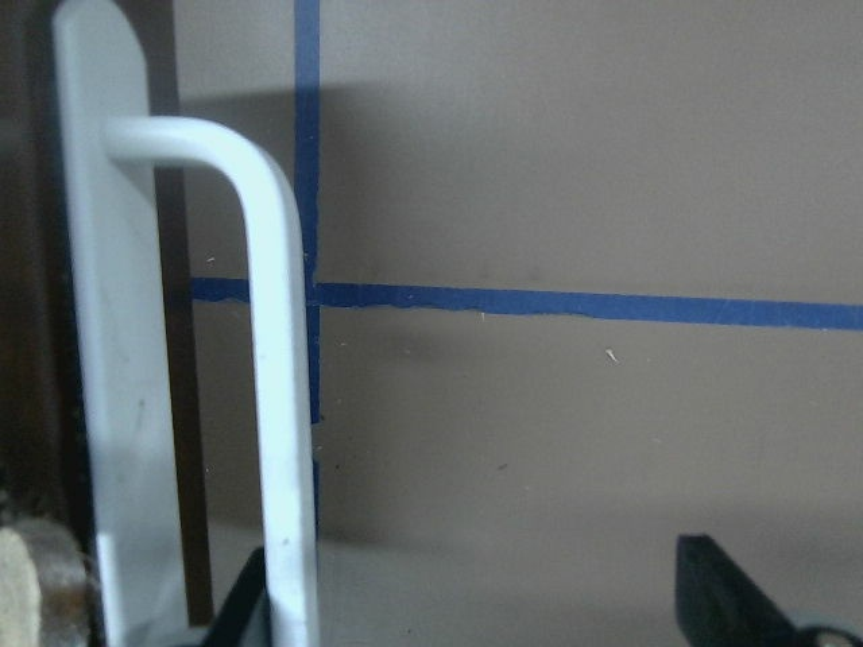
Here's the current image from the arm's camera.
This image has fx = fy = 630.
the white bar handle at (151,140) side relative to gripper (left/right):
Left
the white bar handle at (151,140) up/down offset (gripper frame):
Up 9.6 cm
